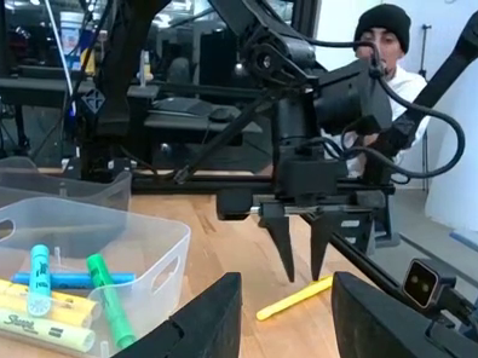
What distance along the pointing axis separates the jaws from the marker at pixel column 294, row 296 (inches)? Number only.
11.5
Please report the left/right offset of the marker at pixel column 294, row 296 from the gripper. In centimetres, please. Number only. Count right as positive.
3.5
